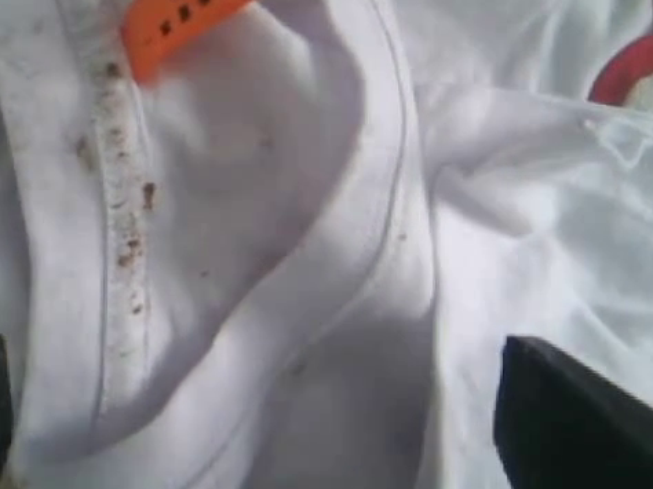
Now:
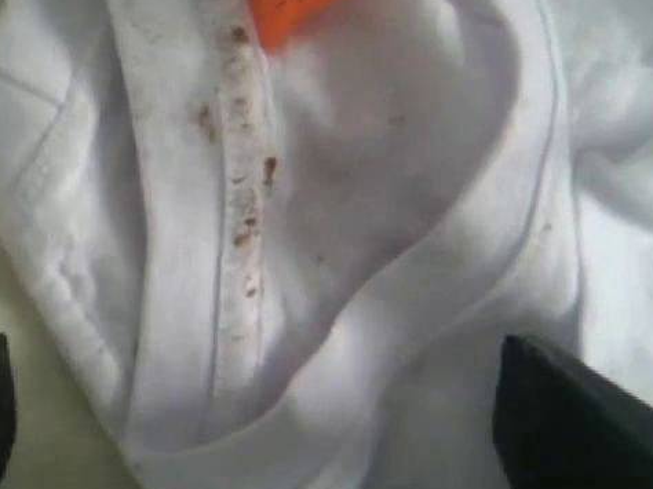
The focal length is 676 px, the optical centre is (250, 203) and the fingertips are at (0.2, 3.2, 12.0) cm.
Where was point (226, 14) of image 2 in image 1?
[99, 51]
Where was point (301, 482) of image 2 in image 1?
[184, 484]
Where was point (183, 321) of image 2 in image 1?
[70, 341]
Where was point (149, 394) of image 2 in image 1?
[38, 412]
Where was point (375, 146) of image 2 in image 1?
[246, 169]
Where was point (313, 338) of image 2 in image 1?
[199, 348]
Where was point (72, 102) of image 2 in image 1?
out of view
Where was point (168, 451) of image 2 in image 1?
[56, 463]
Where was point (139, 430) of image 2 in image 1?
[27, 446]
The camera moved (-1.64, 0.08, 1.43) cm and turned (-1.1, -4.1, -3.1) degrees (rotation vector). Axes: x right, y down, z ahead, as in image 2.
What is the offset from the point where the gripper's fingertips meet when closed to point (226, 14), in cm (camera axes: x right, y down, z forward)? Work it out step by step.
In image 1: (99, 51)
Lens distortion: small
Corrected for the turn = (99, 51) rotated by (1.1, 4.1, 3.1) degrees = (157, 33)
Disparity in x = 157 - 226 = -69 px
Pixels from centre = 157 - 250 = -93 px
Depth = (focal length · move right - pixels from centre · move ahead) / disparity = (676 · (-1.64) - (-93) · 1.43) / (-69) = (-1108.64 - (-132.99)) / (-69) = -975.65 / (-69) = 14.1 cm
Right of the camera = (x - centre x) · depth / focal length = (226 - 250) · 14.1 / 676 = -0.5 cm
Down from the camera = (y - centre y) · depth / focal length = (14 - 203) · 14.1 / 676 = -3.9 cm
Offset = (right, down, depth) - fingertips = (-0.5, -3.9, 14.1) - (0.2, 3.2, 12.0) = (-0.7, -7.1, 2.1) cm
Between the fingers? no
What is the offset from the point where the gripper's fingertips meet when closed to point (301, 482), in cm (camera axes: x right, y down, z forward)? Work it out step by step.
In image 1: (184, 484)
Lens distortion: small
Corrected for the turn = (184, 484) rotated by (1.1, 4.1, 3.1) degrees = (218, 465)
Disparity in x = 218 - 301 = -83 px
Pixels from centre = 218 - 250 = -32 px
Depth = (focal length · move right - pixels from centre · move ahead) / disparity = (676 · (-1.64) - (-32) · 1.43) / (-83) = (-1108.64 - (-45.76)) / (-83) = -1062.88 / (-83) = 12.8 cm
Right of the camera = (x - centre x) · depth / focal length = (301 - 250) · 12.8 / 676 = 1.0 cm
Down from the camera = (y - centre y) · depth / focal length = (482 - 203) · 12.8 / 676 = 5.3 cm
Offset = (right, down, depth) - fingertips = (1.0, 5.3, 12.8) - (0.2, 3.2, 12.0) = (0.8, 2.1, 0.8) cm
Between the fingers? no
